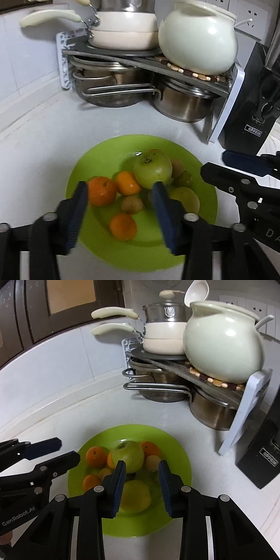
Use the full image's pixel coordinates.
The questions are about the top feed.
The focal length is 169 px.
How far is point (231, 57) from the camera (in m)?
0.214
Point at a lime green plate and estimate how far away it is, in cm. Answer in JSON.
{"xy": [95, 164], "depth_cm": 25.8}
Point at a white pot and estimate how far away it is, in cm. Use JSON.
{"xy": [199, 41], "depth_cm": 20.6}
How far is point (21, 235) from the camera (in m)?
0.066
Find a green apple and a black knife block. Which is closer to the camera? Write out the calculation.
Green apple: at (152, 169), depth ≈ 19.5 cm
Black knife block: at (258, 104), depth ≈ 22.2 cm
Comparison: 19.5 < 22.2
Answer: green apple
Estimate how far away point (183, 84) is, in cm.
30.5
